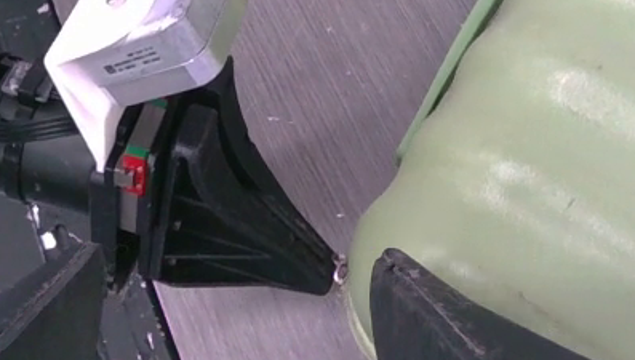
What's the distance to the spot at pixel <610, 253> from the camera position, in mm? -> 177 mm
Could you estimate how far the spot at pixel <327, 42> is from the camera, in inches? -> 18.4 in
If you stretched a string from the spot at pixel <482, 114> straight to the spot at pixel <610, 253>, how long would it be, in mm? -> 48 mm
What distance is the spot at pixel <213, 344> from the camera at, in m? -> 0.427 m
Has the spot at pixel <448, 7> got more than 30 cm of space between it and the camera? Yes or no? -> yes
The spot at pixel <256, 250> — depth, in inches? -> 11.6 in
